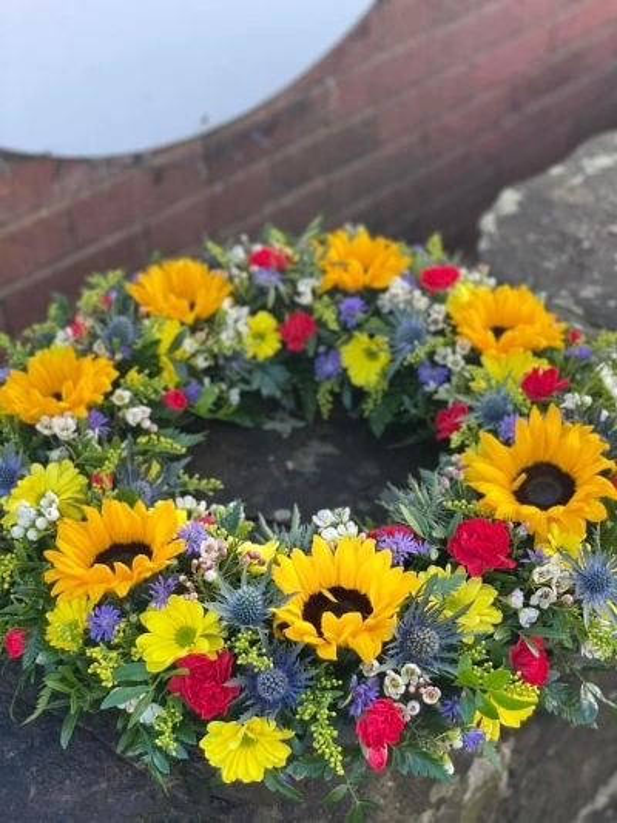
Compared to 0.025 m, is the blue thistle at [275, 683] wider? yep
Compared to 0.03 m, is the red carnation at [205, 683] wider? yep
So how long's the sunflower dark center at [335, 604] in m? 0.05 m
In three-dimensional space, how far apart are the red carnation at [205, 683] and the blue thistle at [275, 683] in m? 0.05 m
Tell me the distance between the camera and the sunflower dark center at [335, 604]. Answer in m. 1.29 m
